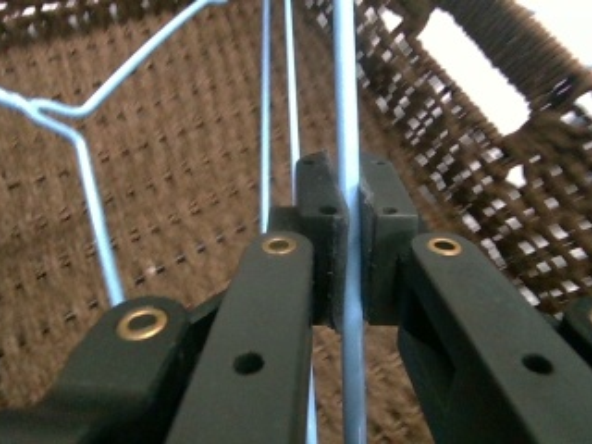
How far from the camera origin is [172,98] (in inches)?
9.89

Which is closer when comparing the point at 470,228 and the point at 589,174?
the point at 589,174

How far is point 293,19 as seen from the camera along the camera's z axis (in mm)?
299

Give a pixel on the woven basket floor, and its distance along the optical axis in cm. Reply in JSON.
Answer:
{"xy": [12, 230], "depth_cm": 20.1}

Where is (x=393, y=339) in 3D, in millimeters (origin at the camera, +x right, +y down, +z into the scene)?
(51, 62, 209)

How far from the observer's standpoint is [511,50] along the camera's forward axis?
0.180m

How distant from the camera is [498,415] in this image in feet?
0.159

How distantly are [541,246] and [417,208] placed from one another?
2.81 inches

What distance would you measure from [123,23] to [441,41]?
0.669 feet

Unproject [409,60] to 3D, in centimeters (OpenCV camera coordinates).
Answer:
(6.6, -9.4, 23.1)

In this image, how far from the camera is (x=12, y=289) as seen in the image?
0.190m

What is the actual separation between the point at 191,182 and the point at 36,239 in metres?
0.080

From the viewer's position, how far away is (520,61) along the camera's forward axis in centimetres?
17.9

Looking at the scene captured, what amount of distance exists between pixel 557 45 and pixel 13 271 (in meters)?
0.265

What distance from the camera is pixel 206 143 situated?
242 mm

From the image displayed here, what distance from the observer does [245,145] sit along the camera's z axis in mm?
245

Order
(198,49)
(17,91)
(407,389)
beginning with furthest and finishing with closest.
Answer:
1. (198,49)
2. (17,91)
3. (407,389)

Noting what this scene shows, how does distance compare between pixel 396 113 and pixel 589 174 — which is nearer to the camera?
pixel 589 174
